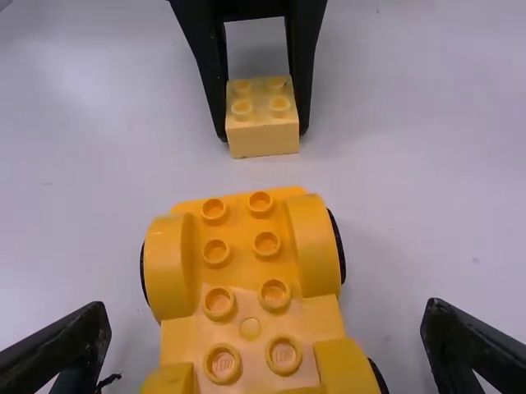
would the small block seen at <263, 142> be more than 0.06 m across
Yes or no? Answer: No
